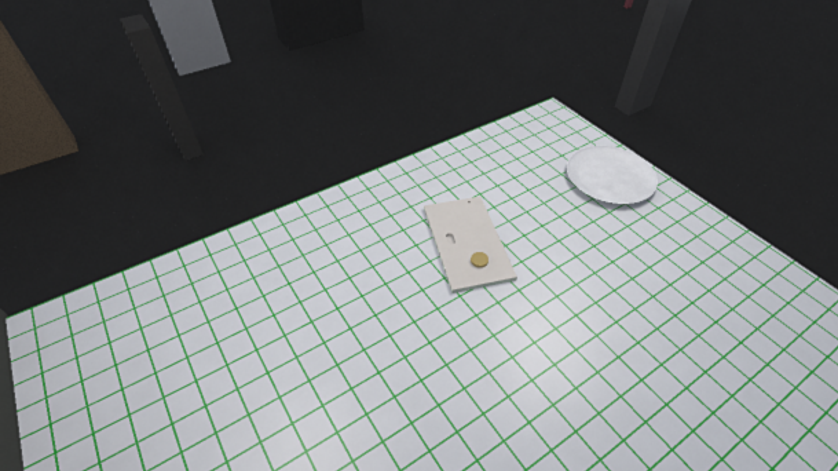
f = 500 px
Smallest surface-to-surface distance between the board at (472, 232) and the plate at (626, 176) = 19 cm
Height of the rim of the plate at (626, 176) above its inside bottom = 1 cm
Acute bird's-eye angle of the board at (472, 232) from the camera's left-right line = 77 degrees
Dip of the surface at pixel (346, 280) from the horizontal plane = 0 degrees
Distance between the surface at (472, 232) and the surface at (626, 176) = 37 cm
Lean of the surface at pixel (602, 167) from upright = 90 degrees
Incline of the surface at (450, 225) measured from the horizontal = 0 degrees
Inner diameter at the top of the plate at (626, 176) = 18 cm
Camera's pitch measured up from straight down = 42 degrees
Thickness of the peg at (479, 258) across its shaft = 3 cm
